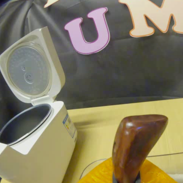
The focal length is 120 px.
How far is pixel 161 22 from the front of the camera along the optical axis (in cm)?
41.7

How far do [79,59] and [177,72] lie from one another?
534 mm

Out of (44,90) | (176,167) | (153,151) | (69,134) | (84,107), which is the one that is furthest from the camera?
(84,107)

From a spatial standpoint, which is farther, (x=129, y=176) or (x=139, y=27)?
(x=139, y=27)

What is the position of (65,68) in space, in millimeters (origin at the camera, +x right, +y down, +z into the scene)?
(-170, -166, 736)

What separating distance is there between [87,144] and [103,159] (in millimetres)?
94

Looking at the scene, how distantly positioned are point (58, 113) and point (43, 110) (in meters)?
0.09

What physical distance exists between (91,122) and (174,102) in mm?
366

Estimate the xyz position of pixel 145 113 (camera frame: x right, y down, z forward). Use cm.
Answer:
(20.1, 9.4, 40.9)

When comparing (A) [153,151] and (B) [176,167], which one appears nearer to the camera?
(B) [176,167]

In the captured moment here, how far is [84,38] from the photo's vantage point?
0.61 metres

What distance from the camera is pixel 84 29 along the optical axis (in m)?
0.59

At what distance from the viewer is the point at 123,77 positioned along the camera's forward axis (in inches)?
24.28

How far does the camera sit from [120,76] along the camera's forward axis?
2.042ft

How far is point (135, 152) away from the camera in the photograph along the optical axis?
6.2 cm

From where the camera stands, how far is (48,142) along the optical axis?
22.6 cm

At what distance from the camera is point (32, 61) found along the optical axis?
0.32m
